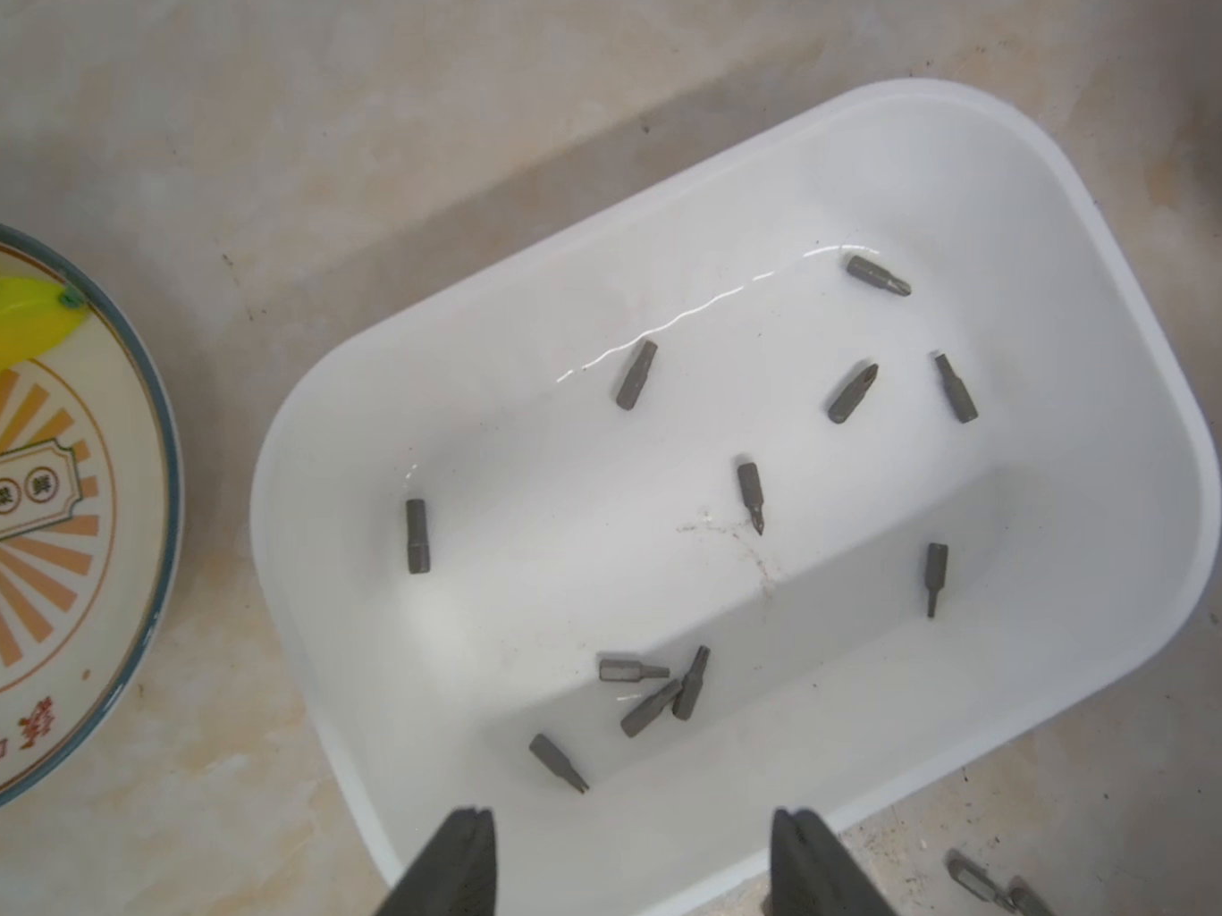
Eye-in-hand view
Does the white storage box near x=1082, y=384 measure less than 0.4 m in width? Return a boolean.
True

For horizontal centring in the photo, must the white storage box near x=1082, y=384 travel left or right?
Left

